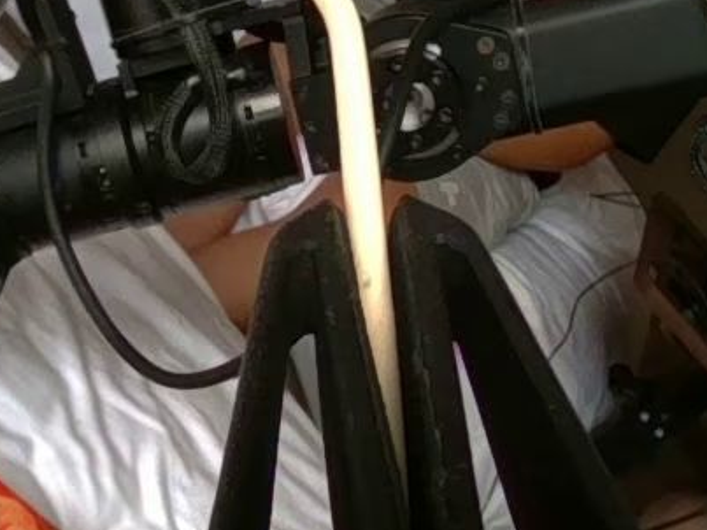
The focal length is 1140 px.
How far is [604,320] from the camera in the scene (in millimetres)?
1565

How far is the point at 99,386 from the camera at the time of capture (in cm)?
65.1

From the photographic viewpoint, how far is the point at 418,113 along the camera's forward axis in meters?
0.37

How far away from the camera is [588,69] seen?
37.2cm

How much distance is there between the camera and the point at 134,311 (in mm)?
733

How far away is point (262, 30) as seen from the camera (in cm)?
39.2

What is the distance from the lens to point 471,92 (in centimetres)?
37.5

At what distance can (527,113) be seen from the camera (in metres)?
0.38

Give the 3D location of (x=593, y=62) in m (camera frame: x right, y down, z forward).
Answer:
(0.076, -0.064, 0.371)

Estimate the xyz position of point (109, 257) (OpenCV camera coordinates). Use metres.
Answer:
(-0.165, -0.004, 0.750)

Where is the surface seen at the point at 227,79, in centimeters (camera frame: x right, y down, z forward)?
(-4.4, -6.2, 38.4)

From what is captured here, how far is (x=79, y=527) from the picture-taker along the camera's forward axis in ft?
1.86
